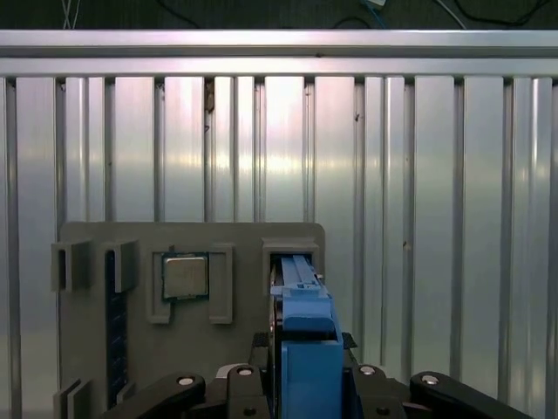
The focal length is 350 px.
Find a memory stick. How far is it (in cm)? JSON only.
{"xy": [111, 332], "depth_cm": 25.0}
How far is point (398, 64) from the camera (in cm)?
27.3
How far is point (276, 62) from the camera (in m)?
0.274
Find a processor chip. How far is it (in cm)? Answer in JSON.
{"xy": [185, 276], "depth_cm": 26.0}
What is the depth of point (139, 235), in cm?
26.8
